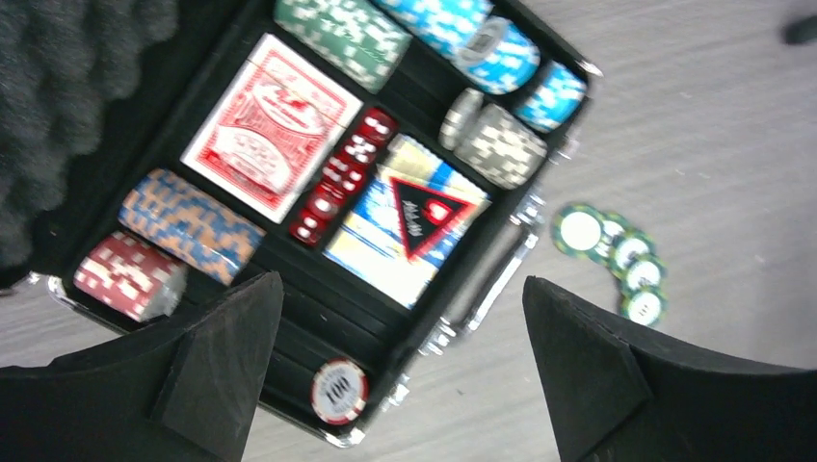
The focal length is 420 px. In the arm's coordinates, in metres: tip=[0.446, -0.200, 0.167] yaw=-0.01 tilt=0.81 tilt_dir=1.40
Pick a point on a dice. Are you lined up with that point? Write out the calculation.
Dice: at (379, 125)
Where the gripper would land, going straight down: (373, 247)
Error right in the picture ≈ 0.004 m
Error up in the picture ≈ 0.075 m
Picture right, in the arm's axes = (cos(yaw), sin(yaw)) = (cos(-0.01), sin(-0.01)) = (1.000, -0.010)
Picture up, in the arm's axes = (-sin(yaw), cos(yaw)) = (0.010, 1.000)
Move = error right · picture right + error up · picture up = 0.004 · (1.000, -0.010) + 0.075 · (0.010, 1.000) = (0.005, 0.075) m
New position = tip + move = (0.446, -0.200) + (0.005, 0.075) = (0.451, -0.125) m
Length of the move = √(0.005² + 0.075²) = 0.075 m
Lined up (within 0.02 m)? 0.075 ≥ 0.02, so no
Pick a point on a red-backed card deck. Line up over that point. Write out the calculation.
Red-backed card deck: at (281, 115)
Where the gripper would land, going straight down: (373, 247)
Error right in the picture ≈ -0.053 m
Error up in the picture ≈ 0.079 m
Picture right, in the arm's axes = (cos(yaw), sin(yaw)) = (cos(-0.01), sin(-0.01)) = (1.000, -0.010)
Picture up, in the arm's axes = (-sin(yaw), cos(yaw)) = (0.010, 1.000)
Move = error right · picture right + error up · picture up = -0.053 · (1.000, -0.010) + 0.079 · (0.010, 1.000) = (-0.052, 0.080) m
New position = tip + move = (0.446, -0.200) + (-0.052, 0.080) = (0.394, -0.120) m
Length of the move = √((-0.052)² + 0.080²) = 0.095 m
Lined up before moving (within 0.02 m)? 0.095 ≥ 0.02, so no
